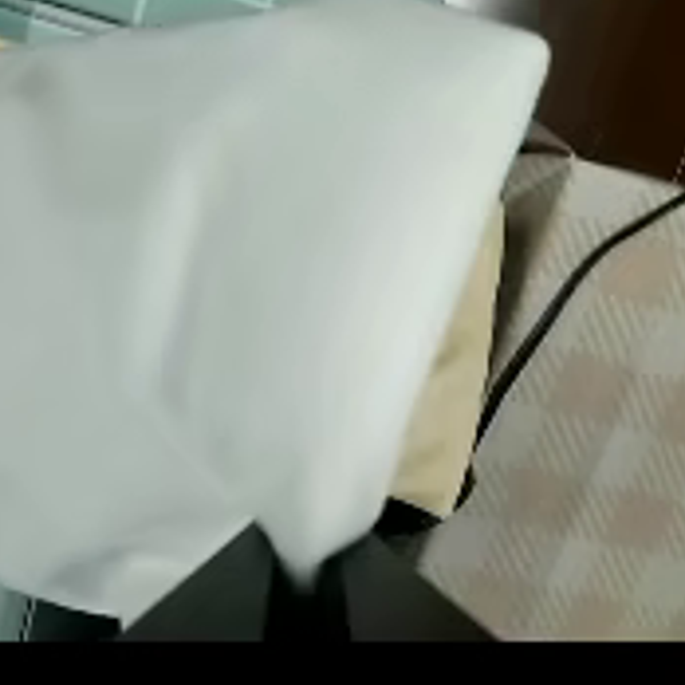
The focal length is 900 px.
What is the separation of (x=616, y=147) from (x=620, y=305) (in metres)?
0.084

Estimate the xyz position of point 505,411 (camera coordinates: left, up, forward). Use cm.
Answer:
(-9.0, -3.8, 50.1)

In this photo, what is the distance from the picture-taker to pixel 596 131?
482 millimetres

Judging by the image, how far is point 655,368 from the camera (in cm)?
52.0

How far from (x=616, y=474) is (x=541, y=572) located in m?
0.072

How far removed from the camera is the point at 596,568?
54.5 centimetres

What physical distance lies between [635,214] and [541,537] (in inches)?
7.47

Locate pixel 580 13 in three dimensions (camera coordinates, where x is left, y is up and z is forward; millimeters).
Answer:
(-120, 166, 468)

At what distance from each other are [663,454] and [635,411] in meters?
0.035

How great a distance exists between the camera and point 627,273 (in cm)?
49.9

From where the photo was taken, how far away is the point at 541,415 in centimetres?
50.8

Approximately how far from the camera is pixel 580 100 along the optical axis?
477 millimetres

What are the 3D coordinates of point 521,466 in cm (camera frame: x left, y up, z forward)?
(-10.1, -7.0, 51.4)

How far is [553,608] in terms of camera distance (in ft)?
1.786

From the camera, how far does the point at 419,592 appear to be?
14.9 cm

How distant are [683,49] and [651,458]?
22.6 centimetres

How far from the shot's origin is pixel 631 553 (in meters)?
0.549

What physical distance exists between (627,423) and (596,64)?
19.8 centimetres
